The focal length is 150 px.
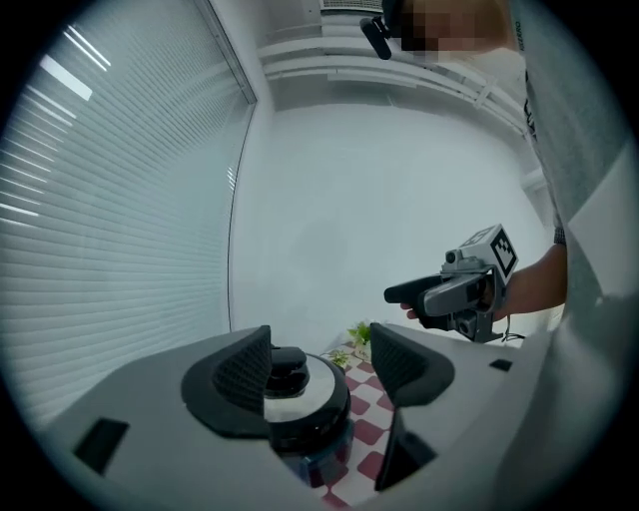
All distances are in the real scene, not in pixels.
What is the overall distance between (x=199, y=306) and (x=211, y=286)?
0.314 ft

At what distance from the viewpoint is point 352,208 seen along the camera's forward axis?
0.885 meters

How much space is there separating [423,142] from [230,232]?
59.59 inches

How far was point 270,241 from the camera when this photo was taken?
902 mm

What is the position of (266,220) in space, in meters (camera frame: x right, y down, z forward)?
(-0.347, -0.212, 0.920)

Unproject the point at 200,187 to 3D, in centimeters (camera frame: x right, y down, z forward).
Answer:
(-45.1, -24.9, 45.1)

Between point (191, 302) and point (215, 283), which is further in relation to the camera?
point (215, 283)

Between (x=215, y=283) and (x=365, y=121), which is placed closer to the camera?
(x=215, y=283)

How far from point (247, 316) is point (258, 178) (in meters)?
0.841

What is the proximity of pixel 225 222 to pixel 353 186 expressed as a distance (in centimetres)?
76.4

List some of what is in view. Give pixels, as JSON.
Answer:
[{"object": "cooker", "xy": [297, 409]}]

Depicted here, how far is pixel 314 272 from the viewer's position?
861 mm

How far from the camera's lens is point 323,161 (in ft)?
3.076

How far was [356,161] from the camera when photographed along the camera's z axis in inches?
36.21

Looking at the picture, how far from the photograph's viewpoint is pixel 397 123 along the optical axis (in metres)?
0.945

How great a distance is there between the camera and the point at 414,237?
837mm

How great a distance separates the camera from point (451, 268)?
0.188m

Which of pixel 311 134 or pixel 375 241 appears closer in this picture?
pixel 375 241
